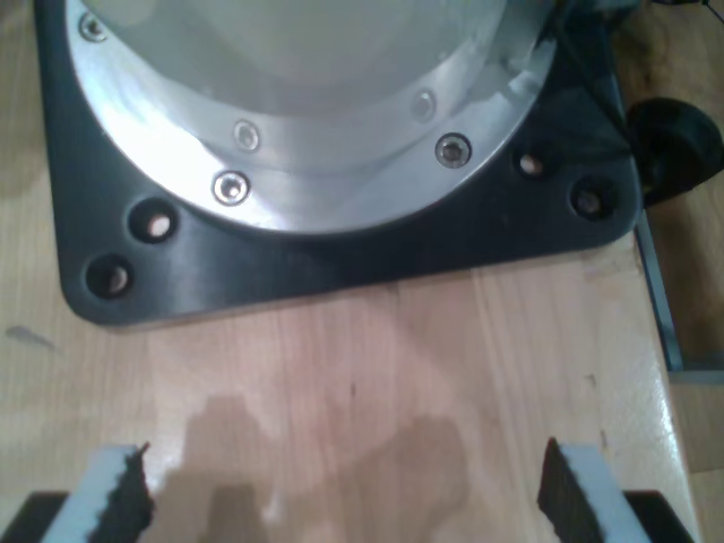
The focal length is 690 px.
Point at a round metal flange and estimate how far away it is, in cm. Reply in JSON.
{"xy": [355, 169], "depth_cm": 16.3}
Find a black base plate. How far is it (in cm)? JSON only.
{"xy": [212, 266], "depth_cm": 17.3}
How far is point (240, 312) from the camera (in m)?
0.18
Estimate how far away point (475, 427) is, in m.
0.17
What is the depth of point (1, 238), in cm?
18.0
